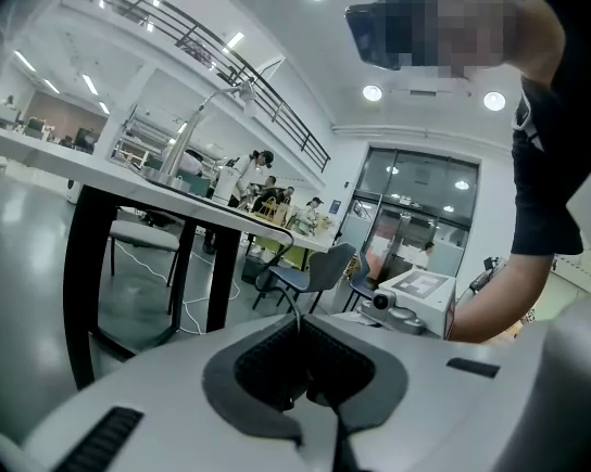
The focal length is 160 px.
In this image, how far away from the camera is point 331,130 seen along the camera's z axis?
5185 millimetres

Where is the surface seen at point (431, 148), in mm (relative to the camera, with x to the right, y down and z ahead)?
(3914, -2540, 3563)

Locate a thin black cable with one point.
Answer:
(296, 309)

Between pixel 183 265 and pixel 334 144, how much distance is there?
20.425 ft

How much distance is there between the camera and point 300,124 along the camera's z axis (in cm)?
404.0

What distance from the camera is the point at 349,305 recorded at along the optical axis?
7.433 feet

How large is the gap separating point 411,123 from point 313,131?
3049 millimetres

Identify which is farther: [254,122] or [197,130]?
[197,130]

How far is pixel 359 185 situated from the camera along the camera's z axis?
4993 millimetres

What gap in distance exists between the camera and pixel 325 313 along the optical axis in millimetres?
1782

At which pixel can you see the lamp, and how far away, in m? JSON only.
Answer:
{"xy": [191, 127], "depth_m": 0.371}

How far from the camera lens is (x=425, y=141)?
365.5cm

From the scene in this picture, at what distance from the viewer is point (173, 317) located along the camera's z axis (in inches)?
27.36

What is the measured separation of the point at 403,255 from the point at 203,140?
599.2cm

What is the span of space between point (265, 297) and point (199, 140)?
167.50 inches

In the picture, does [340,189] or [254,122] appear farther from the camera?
[340,189]

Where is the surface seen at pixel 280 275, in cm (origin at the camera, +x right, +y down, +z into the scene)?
(-10.8, 28.9, 118.9)

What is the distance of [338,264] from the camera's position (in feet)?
3.598

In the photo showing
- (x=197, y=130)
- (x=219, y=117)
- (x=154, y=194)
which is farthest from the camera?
(x=197, y=130)
